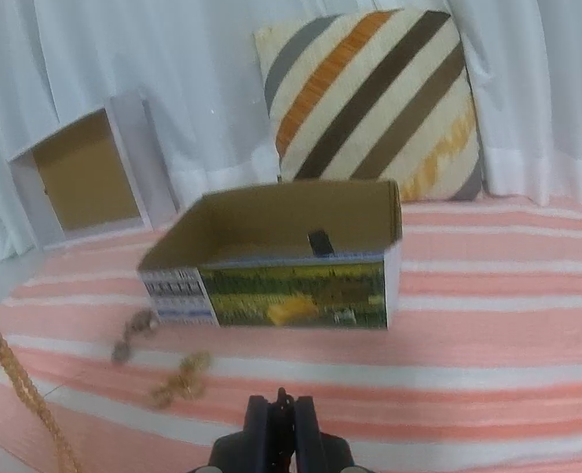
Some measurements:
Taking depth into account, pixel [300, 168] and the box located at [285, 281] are 0.368 m apart.
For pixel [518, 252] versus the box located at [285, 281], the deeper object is pixel [518, 252].
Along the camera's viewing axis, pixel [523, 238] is 0.454 m out.
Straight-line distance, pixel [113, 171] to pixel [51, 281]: 0.315 m.
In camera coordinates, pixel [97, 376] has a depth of 0.338 m.
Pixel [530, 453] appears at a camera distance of 0.176 m.
